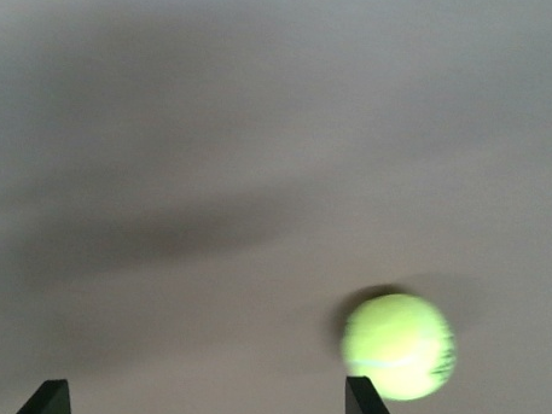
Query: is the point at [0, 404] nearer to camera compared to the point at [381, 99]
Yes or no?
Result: No
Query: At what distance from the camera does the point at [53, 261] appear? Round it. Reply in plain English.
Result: Estimated at 12 inches.
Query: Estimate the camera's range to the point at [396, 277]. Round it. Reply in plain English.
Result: Somewhere near 13 inches.
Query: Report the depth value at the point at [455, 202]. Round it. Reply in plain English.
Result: Close to 12 inches.
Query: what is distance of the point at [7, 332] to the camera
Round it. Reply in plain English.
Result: I'd say 13 inches.
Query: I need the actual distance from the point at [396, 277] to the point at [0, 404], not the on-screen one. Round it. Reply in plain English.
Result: Looks like 13 inches.
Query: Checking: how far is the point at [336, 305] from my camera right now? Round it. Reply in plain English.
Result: It's roughly 14 inches from the lens.
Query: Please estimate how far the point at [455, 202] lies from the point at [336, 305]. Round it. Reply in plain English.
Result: About 4 inches, straight-line.
